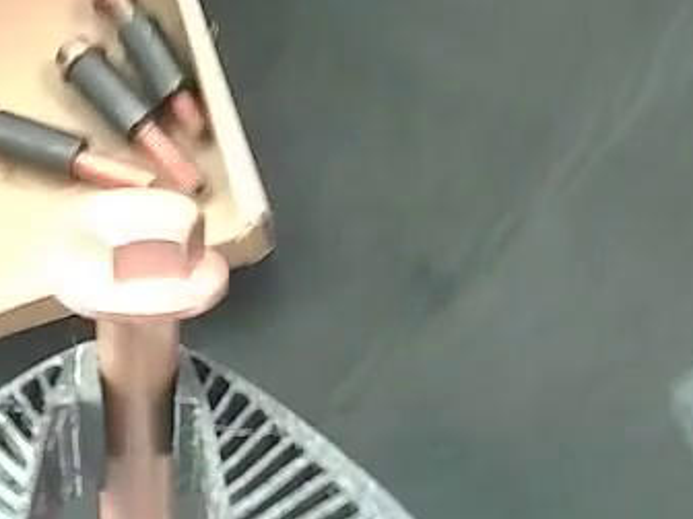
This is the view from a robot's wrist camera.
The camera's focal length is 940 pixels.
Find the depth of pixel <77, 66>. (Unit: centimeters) 37.4 centimeters.
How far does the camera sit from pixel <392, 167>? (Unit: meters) 0.361 meters.
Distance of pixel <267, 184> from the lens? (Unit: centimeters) 36.0 centimeters.
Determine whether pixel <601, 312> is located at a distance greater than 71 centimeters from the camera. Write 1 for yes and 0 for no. 0
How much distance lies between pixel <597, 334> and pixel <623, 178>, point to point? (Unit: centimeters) 6.2 centimeters.
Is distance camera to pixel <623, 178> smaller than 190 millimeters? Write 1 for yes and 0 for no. 0
